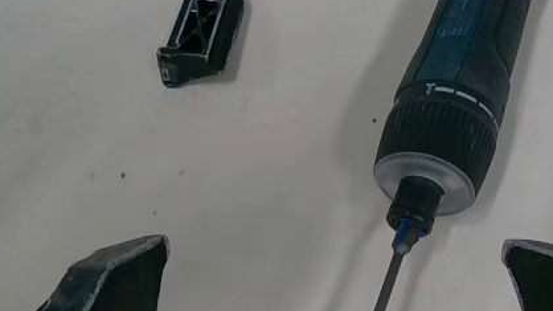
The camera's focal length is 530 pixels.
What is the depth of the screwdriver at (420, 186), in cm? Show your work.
True span ≈ 3.3 cm
Opposite edges: (373, 171), (471, 203)
Span in pixels = √((471 − 373)² + (203 − 171)²) = 103 px
Depth = focal length × true span / span in pixels = 530 × 3.3 / 103 = 17.0 cm
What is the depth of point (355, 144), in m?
0.21
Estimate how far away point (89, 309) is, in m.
0.07
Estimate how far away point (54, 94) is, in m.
0.23
